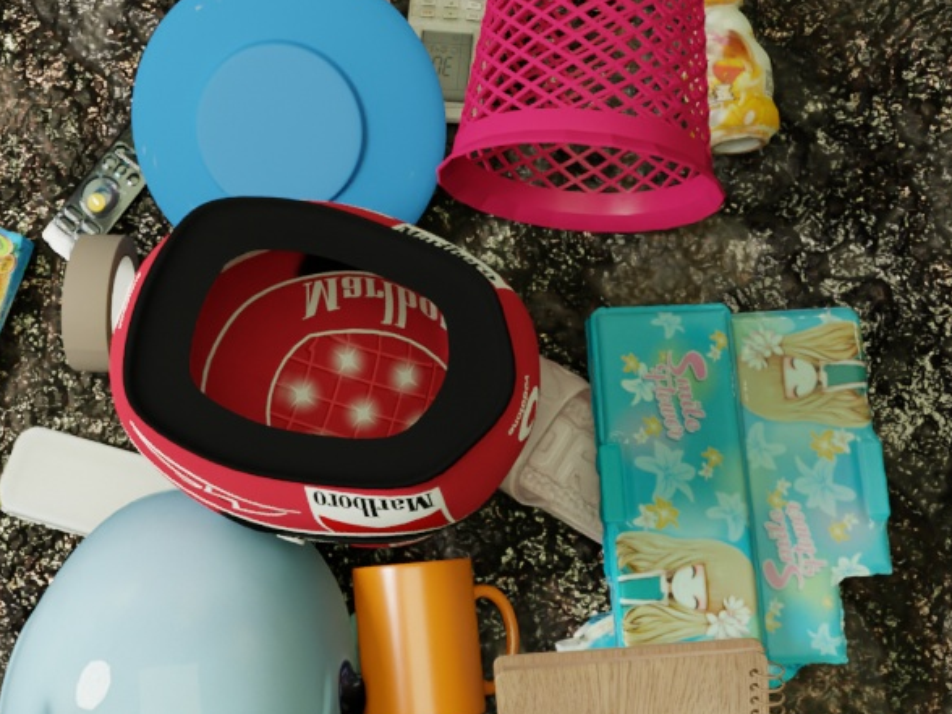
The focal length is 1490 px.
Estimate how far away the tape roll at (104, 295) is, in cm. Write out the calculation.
Edges: (109, 234), (77, 370)
Physical size ≈ 9.5 cm
Size in the image = √((109 - 77)² + (370 - 234)²) = 140 px
Depth = focal length × physical size / size in the image = 1490 × 9.5 / 140 = 101.1 cm
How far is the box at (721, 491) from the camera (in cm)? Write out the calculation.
Edges: (782, 311), (782, 680)
Physical size ≈ 23.2 cm
Size in the image = 680 - 311 = 369 px
Depth = focal length × physical size / size in the image = 1490 × 23.2 / 369 = 93.7 cm
